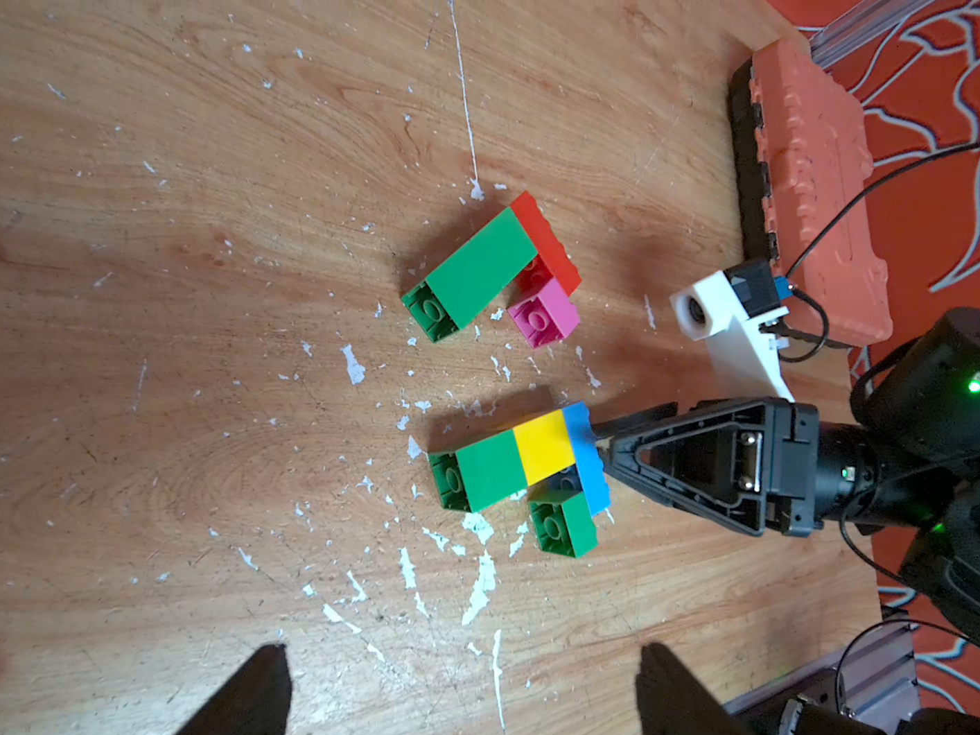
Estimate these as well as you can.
> In which lateral direction, left or right, does the green brick located at (561, 518) sit relative to the gripper?
Right.
> Along the gripper's pointing direction, would the green brick located at (561, 518) lie beyond a 0.08 m advance? (Y/N)
Y.
> How much left-right adjustment before the fingers are lined up with the yellow brick located at (543, 435) in meters?
0.046 m right.
> Along the gripper's pointing direction, how far is the fingertip plane from the yellow brick located at (543, 435) in meters?
About 0.163 m.
